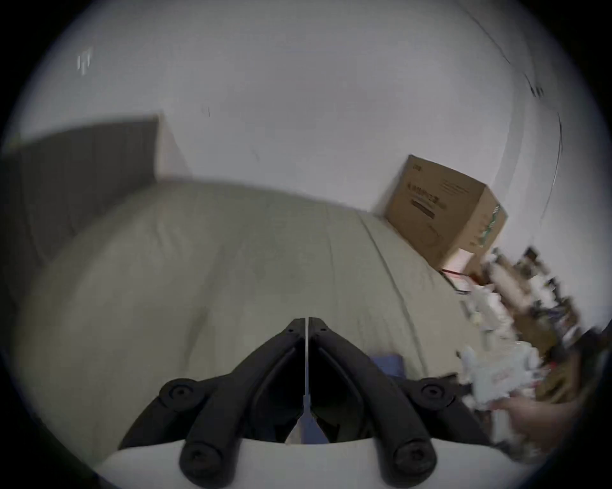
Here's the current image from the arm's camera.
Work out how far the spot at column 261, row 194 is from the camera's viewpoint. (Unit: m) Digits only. 0.837
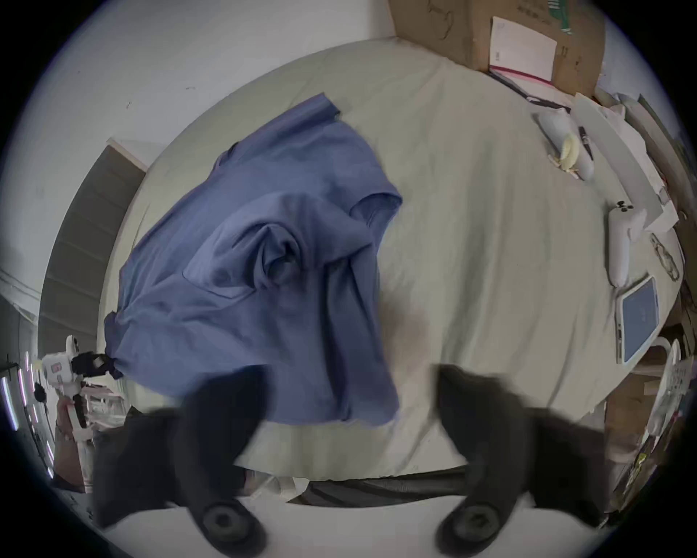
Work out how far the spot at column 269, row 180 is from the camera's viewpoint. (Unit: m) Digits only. 0.223
